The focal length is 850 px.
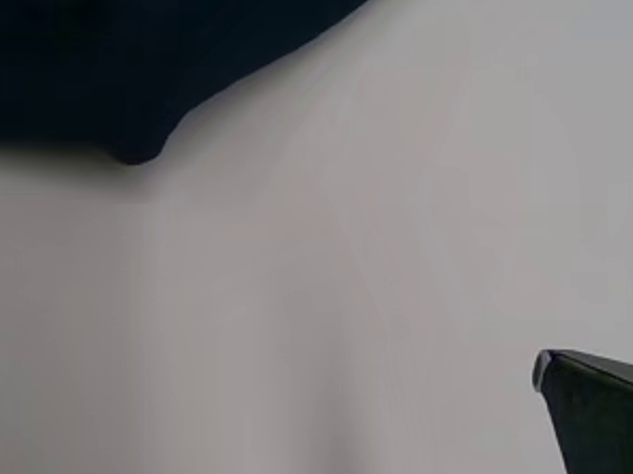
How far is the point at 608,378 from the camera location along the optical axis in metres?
0.091

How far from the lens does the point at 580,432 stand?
0.317 ft

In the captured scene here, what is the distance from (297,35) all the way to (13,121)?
0.245 feet

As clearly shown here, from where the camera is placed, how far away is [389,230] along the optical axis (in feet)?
0.651

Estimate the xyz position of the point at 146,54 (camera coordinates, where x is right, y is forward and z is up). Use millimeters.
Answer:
(-39, 194, 42)

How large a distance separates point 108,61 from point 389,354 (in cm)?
9.1

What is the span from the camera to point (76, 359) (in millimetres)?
170

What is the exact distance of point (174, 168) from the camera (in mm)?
199

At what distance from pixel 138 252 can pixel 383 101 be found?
0.075m

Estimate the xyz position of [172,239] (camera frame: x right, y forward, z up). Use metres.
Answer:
(-0.032, 0.189, -0.001)

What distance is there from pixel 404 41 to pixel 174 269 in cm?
9.2

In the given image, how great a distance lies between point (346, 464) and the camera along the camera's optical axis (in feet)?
0.551

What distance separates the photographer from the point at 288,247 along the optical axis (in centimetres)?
19.2

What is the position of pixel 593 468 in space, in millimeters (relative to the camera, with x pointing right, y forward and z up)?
(29, 94, -25)

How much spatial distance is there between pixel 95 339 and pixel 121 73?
0.061 meters

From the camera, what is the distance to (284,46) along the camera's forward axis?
0.216 metres

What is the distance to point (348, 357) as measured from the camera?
0.590ft

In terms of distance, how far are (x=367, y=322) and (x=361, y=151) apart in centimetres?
4.7
